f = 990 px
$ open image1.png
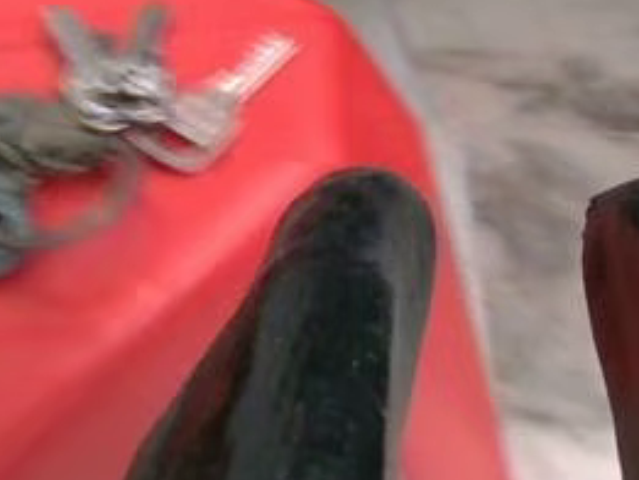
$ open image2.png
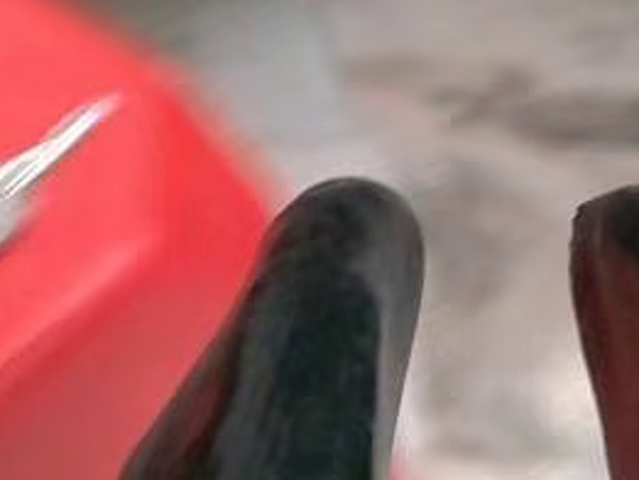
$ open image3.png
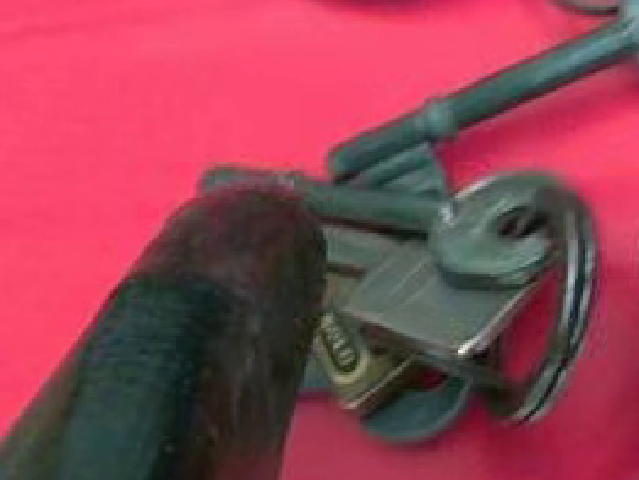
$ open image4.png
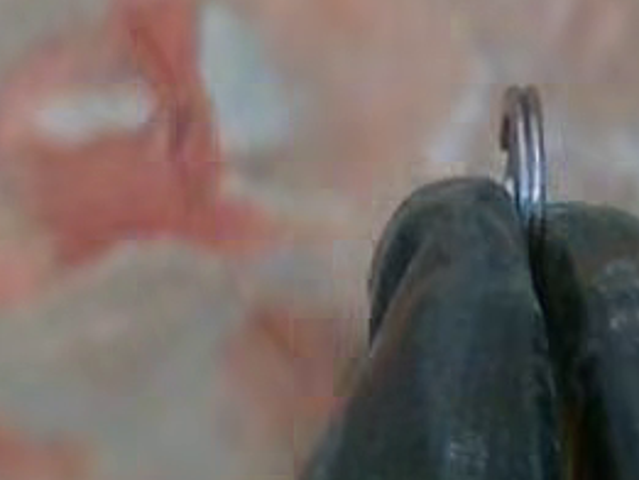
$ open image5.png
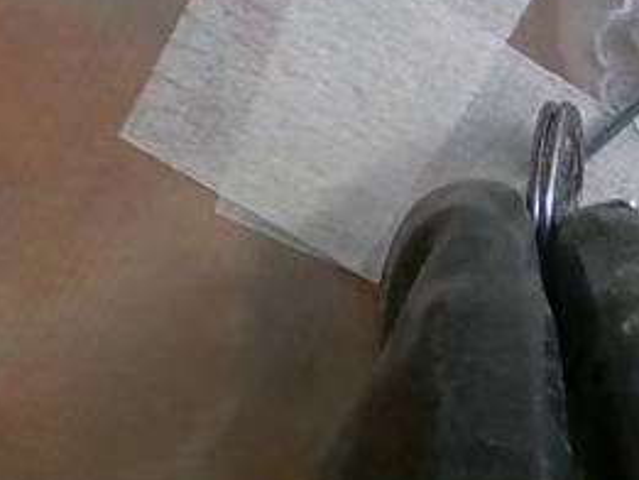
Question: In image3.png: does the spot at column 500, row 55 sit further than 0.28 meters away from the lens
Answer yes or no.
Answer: No.

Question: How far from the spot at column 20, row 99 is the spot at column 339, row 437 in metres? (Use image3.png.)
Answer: 0.103 meters.

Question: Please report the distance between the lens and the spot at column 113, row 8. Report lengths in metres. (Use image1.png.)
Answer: 0.265 meters.

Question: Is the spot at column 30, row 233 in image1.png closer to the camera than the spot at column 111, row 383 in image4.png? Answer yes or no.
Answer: Yes.

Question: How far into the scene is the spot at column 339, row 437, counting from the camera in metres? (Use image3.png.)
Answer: 0.124 meters.

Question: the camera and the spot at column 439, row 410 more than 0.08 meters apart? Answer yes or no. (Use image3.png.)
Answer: Yes.

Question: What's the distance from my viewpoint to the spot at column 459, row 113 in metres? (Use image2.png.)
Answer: 0.804 meters.

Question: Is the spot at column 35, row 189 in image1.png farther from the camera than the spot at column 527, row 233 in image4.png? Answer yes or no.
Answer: Yes.

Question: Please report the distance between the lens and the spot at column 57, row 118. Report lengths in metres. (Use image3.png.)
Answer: 0.184 meters.

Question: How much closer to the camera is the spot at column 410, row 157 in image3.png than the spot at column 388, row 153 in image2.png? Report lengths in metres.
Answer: 0.658 meters.

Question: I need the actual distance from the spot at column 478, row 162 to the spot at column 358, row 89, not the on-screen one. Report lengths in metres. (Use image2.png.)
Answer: 0.125 meters.

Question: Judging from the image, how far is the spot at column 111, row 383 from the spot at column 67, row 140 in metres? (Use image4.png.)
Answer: 0.066 meters.

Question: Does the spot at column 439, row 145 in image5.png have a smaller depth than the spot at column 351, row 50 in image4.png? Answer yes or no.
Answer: Yes.

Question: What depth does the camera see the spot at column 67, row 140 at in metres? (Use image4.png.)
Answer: 0.233 meters.

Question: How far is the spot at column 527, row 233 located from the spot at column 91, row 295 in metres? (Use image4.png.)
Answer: 0.177 meters.

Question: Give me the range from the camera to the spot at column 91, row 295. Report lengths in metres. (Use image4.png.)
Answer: 0.250 meters.

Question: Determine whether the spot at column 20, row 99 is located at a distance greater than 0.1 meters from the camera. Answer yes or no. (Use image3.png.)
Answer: Yes.

